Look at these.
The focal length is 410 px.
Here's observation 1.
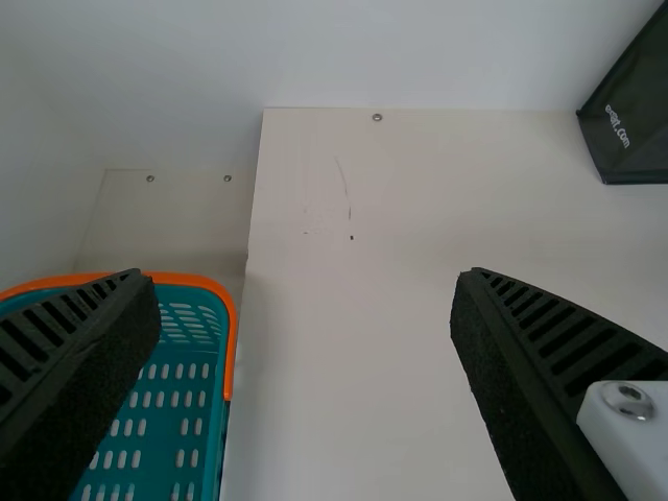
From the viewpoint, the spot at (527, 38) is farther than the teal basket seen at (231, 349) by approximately one hundred forty-four millimetres.
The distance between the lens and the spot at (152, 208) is seven hundred eighteen millimetres.
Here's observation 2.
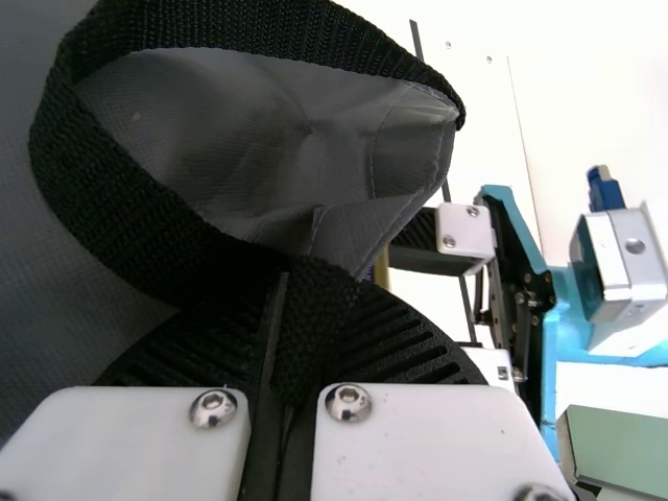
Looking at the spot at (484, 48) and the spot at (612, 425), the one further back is the spot at (612, 425).
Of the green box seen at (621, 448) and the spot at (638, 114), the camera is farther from the green box seen at (621, 448).
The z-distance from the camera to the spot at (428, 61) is six hundred eight millimetres.
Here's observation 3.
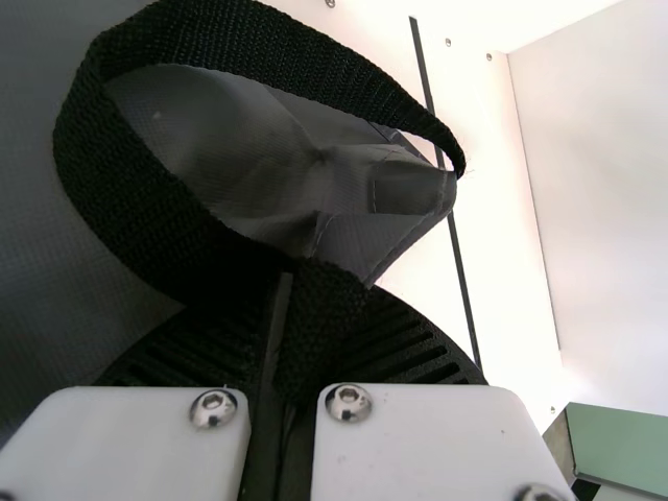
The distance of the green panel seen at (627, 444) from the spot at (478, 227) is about two thousand three hundred seventy millimetres.
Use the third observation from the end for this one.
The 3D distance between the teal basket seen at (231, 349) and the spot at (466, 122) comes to four hundred sixty-five millimetres.
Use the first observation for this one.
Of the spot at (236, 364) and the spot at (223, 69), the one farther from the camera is the spot at (223, 69).
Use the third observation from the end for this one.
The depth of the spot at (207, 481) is three hundred twenty-nine millimetres.
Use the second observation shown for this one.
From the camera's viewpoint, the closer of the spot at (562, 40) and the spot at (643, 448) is the spot at (562, 40).
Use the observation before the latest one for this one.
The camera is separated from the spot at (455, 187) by six hundred eleven millimetres.
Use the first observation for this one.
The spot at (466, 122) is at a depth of six hundred six millimetres.
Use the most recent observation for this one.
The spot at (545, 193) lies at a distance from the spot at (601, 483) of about two thousand four hundred twenty-eight millimetres.
